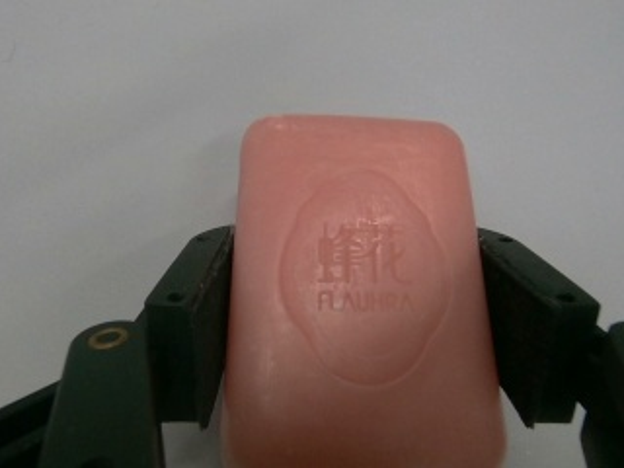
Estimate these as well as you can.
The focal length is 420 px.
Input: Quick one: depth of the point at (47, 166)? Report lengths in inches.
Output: Approximately 4.6 inches.
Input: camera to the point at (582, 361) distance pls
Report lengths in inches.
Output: Approximately 2.7 inches.
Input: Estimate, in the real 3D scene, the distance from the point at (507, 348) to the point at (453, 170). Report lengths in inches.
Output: Approximately 1.4 inches.
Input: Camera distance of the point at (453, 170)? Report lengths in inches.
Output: Approximately 3.3 inches.
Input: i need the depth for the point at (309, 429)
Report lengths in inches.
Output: Approximately 2.7 inches.
